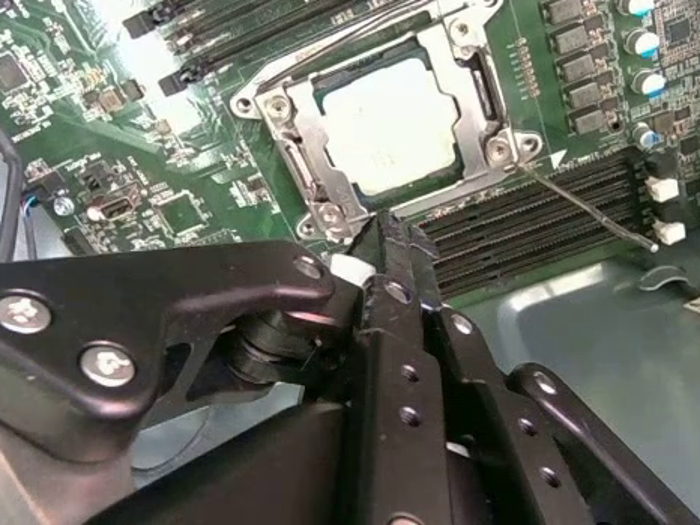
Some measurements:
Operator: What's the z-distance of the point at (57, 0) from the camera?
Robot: About 20.4 cm.
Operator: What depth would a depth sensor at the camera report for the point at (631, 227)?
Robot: About 24.3 cm.
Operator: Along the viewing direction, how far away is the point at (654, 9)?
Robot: About 20.5 cm.
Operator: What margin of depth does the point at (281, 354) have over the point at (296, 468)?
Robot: About 3.8 cm.
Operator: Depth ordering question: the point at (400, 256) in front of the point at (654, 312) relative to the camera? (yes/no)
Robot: Yes.
